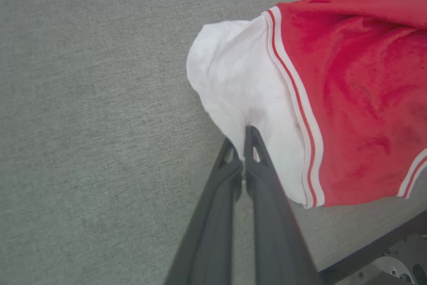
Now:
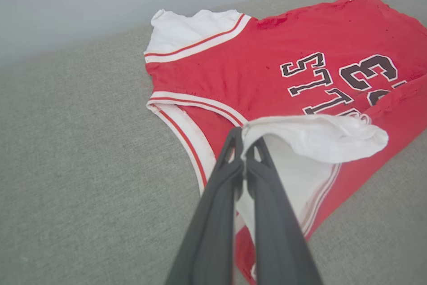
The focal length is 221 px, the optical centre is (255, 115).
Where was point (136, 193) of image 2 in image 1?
[55, 15]
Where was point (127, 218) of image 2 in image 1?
[40, 35]
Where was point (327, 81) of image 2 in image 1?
out of view
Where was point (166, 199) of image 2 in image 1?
[85, 25]
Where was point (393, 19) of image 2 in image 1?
out of view
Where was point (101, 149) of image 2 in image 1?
out of view
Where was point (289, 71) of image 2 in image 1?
out of view
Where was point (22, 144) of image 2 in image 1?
out of view
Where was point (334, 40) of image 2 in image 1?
out of view
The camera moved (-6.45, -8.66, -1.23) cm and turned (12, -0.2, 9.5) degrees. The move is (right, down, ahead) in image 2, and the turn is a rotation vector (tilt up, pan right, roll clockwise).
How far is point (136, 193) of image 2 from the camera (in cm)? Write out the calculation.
Match in image 1: (55, 15)
Lens distortion: too large to triangulate
Depth by eye ~ 19.6 cm
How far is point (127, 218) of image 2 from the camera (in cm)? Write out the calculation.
Match in image 1: (40, 35)
Lens distortion: too large to triangulate
Depth by eye ~ 18.5 cm
